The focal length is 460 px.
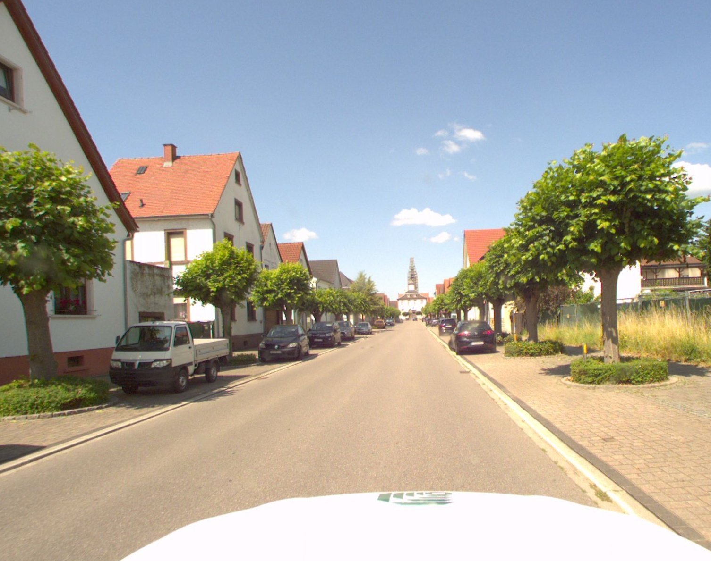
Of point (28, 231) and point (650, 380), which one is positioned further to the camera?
point (28, 231)

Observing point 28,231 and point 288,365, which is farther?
point 288,365

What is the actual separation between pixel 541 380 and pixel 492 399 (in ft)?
7.71

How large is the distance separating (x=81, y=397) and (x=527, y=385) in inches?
358

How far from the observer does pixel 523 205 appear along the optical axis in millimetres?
9723

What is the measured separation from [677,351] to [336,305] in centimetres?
2529

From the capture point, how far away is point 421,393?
932 cm

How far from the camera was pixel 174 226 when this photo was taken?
25.9 m

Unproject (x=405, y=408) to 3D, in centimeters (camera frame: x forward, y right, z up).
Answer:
(778, 90, -220)

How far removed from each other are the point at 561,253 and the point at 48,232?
32.4 feet

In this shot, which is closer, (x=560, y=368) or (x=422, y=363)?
(x=560, y=368)

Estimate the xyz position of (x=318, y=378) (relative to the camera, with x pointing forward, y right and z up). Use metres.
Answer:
(12.91, -0.97, -2.73)

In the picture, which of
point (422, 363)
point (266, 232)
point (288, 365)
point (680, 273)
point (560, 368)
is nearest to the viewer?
point (560, 368)

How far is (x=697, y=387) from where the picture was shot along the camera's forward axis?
25.0 feet

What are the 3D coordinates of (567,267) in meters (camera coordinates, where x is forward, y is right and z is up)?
(9.03, 4.38, 0.27)

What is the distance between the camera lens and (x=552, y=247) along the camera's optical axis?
9293mm

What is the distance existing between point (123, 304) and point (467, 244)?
153 feet

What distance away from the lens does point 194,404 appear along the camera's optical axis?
9.99 m

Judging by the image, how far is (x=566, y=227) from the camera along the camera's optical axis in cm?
902

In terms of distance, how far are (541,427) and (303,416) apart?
12.2 ft

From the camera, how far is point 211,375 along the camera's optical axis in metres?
13.3

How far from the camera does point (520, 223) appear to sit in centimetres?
975

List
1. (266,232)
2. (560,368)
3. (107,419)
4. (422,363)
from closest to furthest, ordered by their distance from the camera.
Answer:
(107,419) < (560,368) < (422,363) < (266,232)
